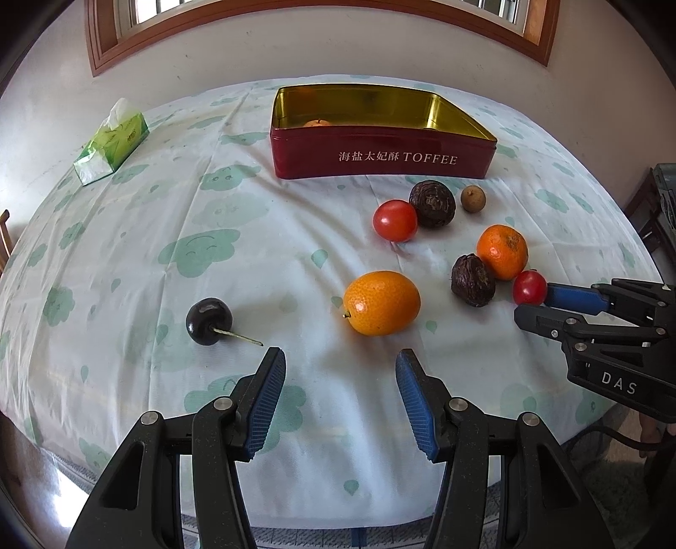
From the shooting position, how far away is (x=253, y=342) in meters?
0.141

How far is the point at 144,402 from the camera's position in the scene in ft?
0.371

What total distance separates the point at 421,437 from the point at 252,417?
5.7 centimetres

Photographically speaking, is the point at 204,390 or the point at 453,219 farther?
the point at 453,219

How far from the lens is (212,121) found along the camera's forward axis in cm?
32.6

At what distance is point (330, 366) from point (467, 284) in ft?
0.307

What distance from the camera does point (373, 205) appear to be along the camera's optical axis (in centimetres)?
20.7

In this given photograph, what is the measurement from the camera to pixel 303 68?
541 millimetres

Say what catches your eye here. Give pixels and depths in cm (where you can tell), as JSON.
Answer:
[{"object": "dark cherry", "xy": [208, 321], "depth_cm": 12.7}, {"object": "small orange fruit", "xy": [316, 123]}, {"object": "red toffee tin", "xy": [382, 158], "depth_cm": 21.9}, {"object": "green tissue pack", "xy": [112, 142]}]

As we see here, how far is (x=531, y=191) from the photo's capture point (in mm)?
251

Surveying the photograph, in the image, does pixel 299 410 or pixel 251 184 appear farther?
pixel 251 184

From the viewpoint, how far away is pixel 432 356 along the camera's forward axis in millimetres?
139

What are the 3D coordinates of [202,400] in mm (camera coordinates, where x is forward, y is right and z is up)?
(120, -76, -64)

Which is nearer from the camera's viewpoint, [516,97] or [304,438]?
[304,438]

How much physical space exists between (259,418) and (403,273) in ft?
0.417

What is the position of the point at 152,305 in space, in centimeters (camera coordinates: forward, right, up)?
(14.9, -13.2, -1.4)

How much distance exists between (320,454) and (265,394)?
0.050 meters

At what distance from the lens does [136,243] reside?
0.590ft
